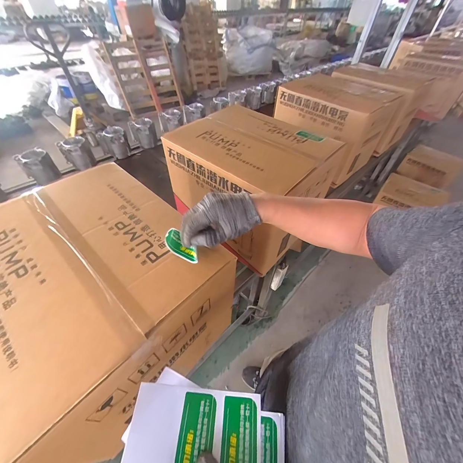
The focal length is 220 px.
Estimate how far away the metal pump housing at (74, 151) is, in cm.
110.8
